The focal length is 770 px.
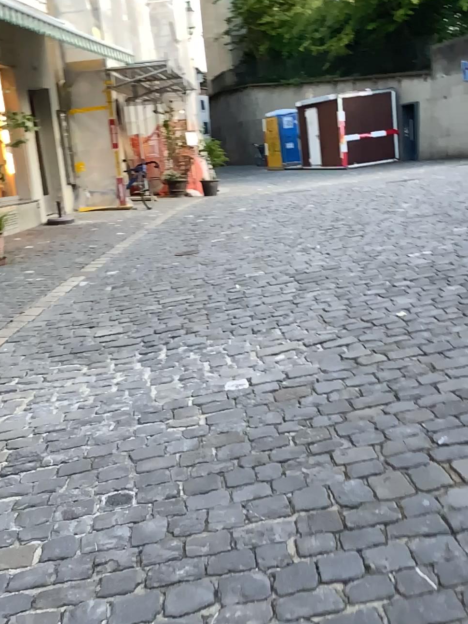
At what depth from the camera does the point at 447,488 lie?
2477 millimetres

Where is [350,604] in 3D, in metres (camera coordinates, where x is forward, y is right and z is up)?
(1.99, 0.31, -0.77)

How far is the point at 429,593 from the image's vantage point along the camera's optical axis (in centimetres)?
197

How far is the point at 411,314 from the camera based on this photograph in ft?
14.7

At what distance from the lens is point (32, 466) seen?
10.5 feet

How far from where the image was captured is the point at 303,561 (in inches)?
87.5

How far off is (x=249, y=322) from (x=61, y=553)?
266cm

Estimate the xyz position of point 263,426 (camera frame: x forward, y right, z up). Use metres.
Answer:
(3.21, 0.12, -0.48)

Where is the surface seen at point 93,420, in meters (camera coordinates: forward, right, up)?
(3.62, -0.66, -0.51)

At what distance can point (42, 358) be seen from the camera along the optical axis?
4.85 m

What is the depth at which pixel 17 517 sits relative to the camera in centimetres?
277

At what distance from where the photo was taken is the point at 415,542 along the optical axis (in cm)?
221

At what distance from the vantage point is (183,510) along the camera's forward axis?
263 cm

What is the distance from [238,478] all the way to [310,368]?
45.8 inches
